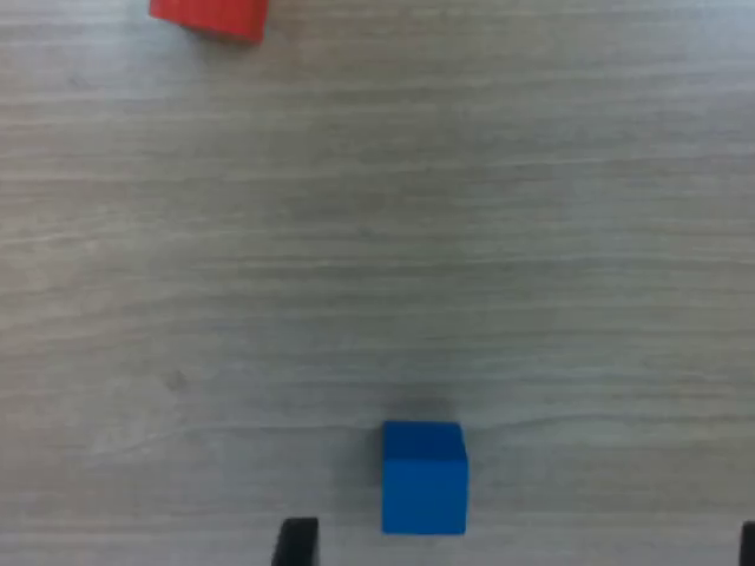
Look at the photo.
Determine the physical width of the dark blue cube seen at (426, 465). Something like 25 mm.
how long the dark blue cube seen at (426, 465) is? It measures roughly 35 mm.
